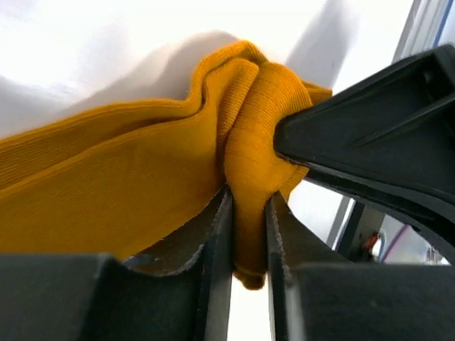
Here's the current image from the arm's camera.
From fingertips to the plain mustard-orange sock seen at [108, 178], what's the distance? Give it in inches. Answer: About 2.3 inches straight-line.
